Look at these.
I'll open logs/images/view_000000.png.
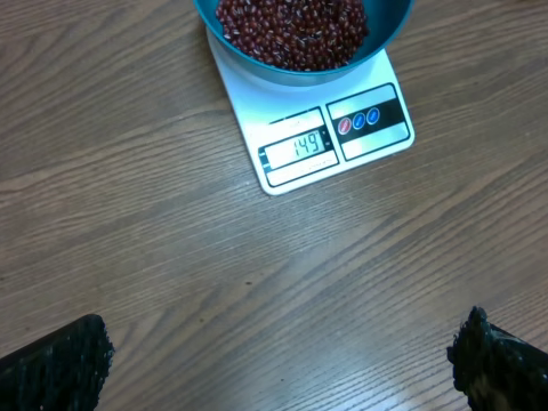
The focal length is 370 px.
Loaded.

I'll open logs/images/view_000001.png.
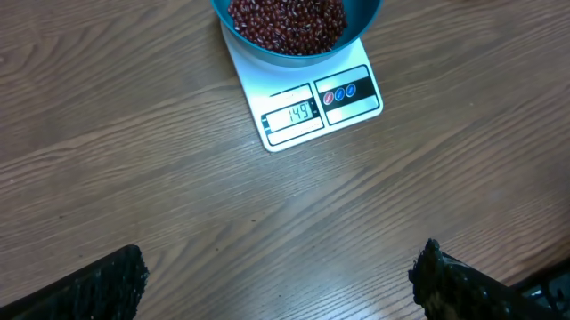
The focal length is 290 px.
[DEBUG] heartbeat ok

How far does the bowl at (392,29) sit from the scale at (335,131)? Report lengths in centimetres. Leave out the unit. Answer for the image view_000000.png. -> 9.8
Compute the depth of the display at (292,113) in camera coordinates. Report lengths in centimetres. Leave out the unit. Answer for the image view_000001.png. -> 33.7
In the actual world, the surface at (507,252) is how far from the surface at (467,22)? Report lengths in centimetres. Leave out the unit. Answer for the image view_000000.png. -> 23.8
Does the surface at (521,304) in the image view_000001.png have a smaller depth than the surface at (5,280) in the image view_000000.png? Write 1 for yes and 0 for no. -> 1
